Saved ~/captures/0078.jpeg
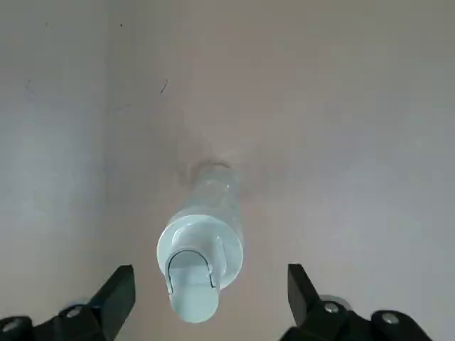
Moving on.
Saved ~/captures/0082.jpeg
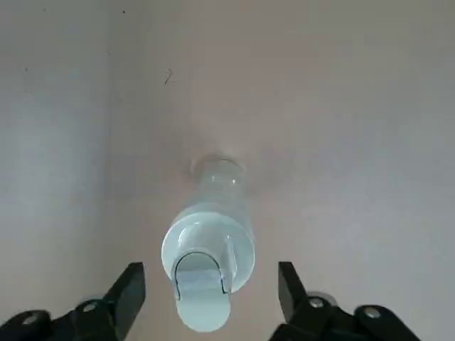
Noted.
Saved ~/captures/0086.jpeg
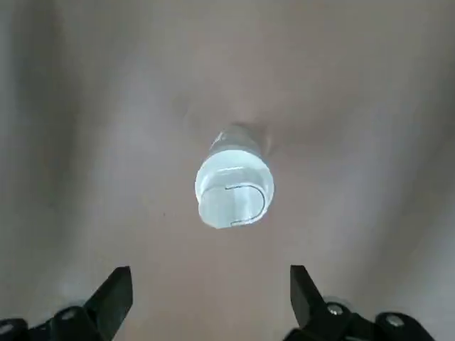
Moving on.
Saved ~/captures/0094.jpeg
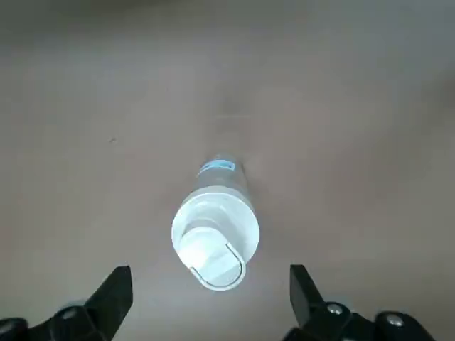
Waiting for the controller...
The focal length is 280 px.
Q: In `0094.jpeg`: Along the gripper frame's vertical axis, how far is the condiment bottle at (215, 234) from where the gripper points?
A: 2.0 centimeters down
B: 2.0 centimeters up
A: B
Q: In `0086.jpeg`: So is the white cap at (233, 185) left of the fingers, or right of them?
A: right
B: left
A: A
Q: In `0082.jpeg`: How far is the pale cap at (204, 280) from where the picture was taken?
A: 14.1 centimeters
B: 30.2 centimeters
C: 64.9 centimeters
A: A
